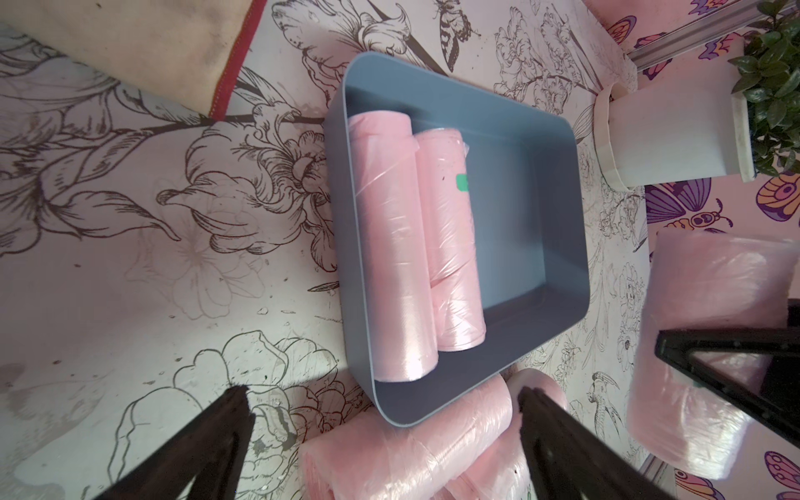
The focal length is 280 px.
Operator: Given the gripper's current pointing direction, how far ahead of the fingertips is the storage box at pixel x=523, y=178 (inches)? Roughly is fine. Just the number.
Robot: 9
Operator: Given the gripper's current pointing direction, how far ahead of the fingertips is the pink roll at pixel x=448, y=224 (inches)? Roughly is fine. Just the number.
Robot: 4
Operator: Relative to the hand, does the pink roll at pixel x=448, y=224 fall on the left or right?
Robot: right
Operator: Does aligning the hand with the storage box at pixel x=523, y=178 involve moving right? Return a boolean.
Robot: true
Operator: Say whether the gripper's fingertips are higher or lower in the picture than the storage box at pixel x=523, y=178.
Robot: lower
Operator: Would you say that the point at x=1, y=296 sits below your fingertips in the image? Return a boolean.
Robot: false
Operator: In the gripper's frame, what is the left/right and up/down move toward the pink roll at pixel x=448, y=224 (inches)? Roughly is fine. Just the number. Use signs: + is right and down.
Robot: (1, -1)
